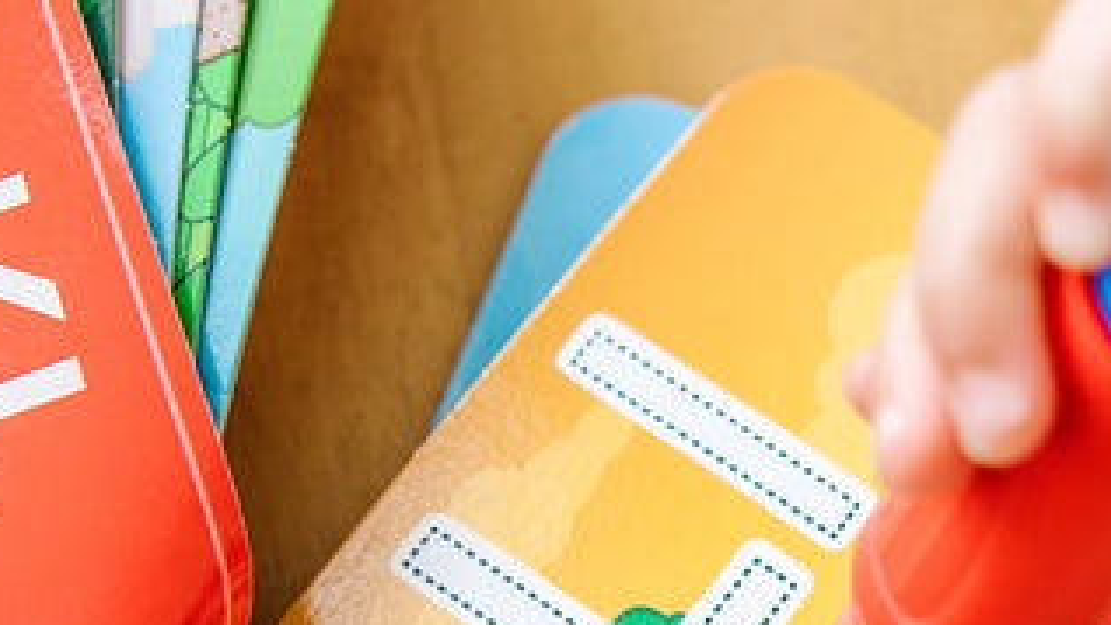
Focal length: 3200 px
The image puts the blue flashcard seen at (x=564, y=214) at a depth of 16 inches.
